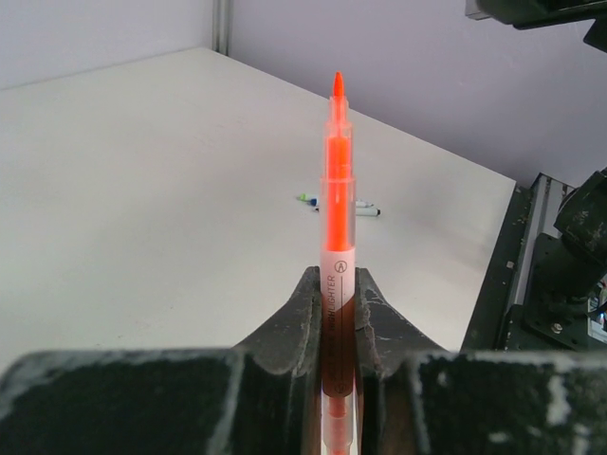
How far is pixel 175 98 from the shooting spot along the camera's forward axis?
27.31 inches

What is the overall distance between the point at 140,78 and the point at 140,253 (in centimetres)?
43.0

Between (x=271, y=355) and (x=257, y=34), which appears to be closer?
(x=271, y=355)

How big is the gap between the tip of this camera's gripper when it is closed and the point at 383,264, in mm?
328

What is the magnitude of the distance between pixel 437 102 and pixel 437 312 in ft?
1.522

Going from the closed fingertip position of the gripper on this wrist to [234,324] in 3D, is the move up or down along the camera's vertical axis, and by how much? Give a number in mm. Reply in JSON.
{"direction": "down", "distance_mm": 69}

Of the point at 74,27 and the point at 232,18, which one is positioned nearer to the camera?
the point at 74,27

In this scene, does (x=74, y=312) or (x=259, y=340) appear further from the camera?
(x=74, y=312)

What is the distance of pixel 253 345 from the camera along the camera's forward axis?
81 mm

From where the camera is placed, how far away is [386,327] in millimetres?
89

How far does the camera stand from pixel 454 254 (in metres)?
0.501

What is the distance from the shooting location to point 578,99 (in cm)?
61.7

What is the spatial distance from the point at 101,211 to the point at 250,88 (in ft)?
1.384

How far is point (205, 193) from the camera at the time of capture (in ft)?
1.682

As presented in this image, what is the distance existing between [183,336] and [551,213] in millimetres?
553

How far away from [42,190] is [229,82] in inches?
16.32

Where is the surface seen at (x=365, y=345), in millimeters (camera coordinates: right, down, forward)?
(12, 23, 80)

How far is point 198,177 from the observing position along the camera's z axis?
1.758 ft

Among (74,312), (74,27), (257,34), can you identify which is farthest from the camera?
(257,34)

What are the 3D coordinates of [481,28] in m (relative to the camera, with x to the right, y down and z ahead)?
(0.296, -0.331, 0.649)

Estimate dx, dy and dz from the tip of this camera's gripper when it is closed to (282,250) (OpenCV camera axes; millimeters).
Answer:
(-36, 8, 310)

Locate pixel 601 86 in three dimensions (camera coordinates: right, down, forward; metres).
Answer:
(0.469, -0.222, 0.593)

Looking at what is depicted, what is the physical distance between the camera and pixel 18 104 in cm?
59.6

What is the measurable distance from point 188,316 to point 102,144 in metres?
0.305

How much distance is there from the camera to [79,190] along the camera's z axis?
48.2cm

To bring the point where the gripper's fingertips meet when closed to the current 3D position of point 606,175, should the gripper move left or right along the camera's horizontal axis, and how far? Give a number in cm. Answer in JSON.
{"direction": "right", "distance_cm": 29.9}

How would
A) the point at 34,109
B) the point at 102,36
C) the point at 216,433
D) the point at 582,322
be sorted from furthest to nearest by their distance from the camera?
the point at 102,36 → the point at 34,109 → the point at 582,322 → the point at 216,433
